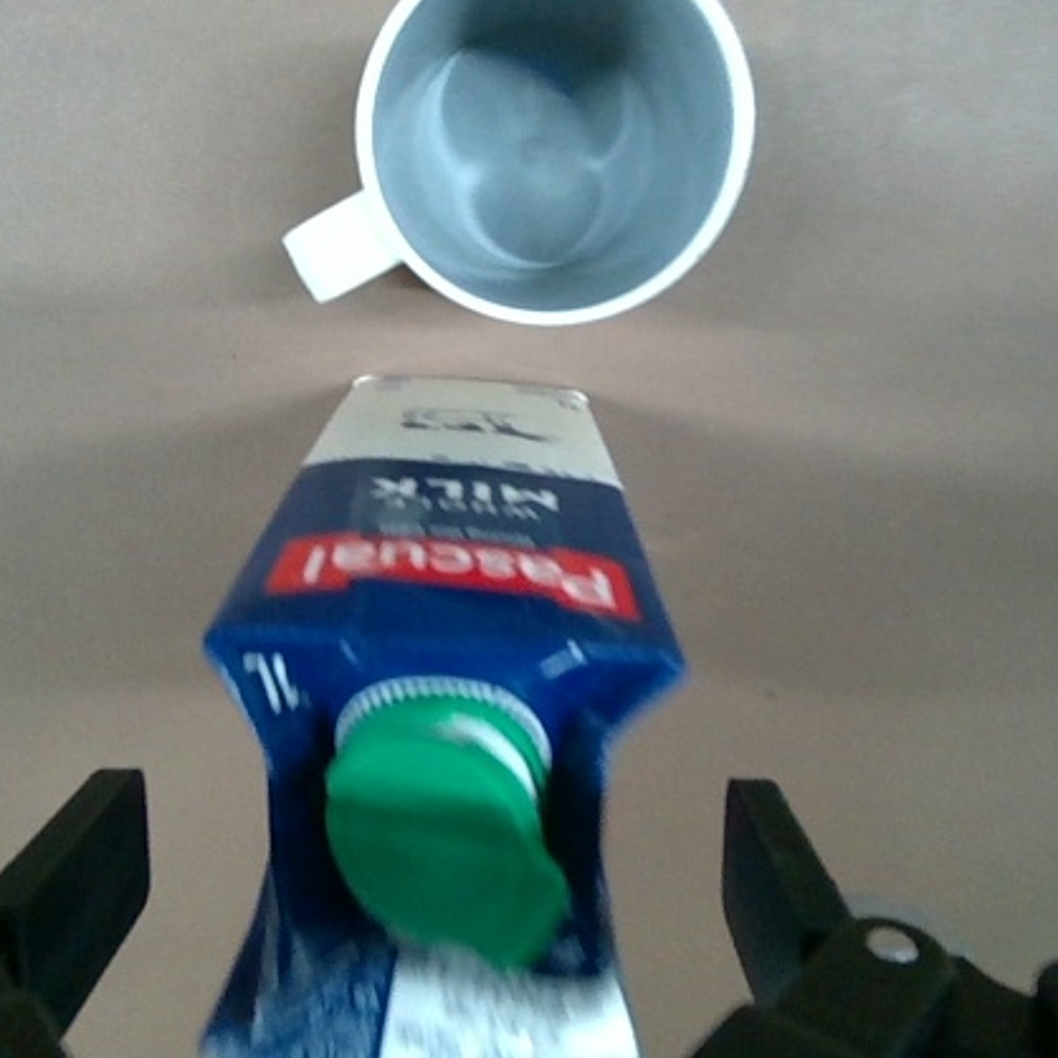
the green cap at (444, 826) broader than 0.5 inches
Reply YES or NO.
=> YES
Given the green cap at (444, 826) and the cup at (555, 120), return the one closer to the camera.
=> green cap
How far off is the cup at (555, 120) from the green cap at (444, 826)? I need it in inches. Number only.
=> 8.4
